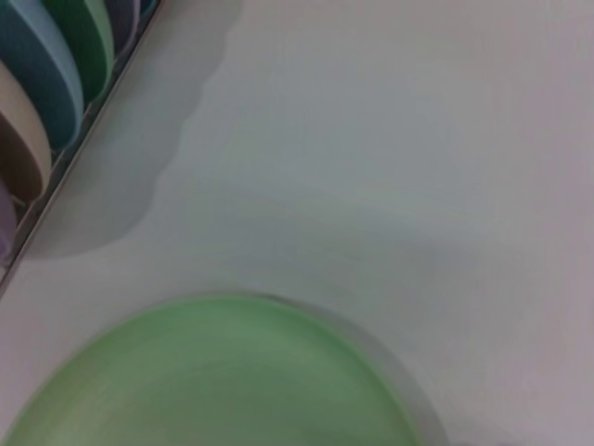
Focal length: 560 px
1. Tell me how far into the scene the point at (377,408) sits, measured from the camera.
Roughly 0.246 meters
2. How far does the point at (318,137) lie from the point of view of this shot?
Roughly 0.326 meters
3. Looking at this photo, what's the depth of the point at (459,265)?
Roughly 0.270 meters
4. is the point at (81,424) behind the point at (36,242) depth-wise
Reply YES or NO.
NO
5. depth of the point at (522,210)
Roughly 0.276 meters
